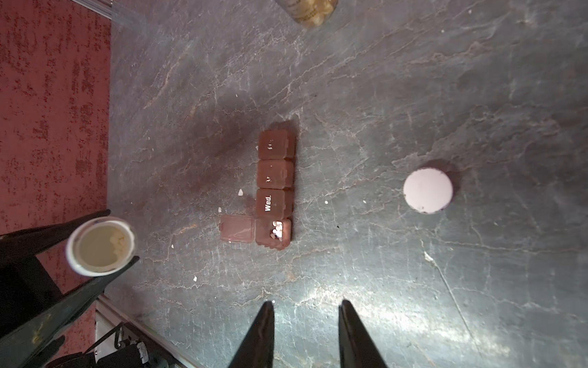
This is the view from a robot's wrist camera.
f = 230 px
- viewer distance to the surface at [35, 193]: 55.6 cm
- the surface at [308, 232] camera depth: 23.8 cm
- the surface at [48, 92] depth: 57.7 cm
- the surface at [315, 74]/the surface at [385, 118] closer to camera: The surface at [385, 118]
- the surface at [565, 103] camera depth: 13.1 cm
- line length the surface at [35, 193] to the surface at [308, 232]: 68.8 cm
- the surface at [282, 232] distance from viewpoint: 23.2 cm
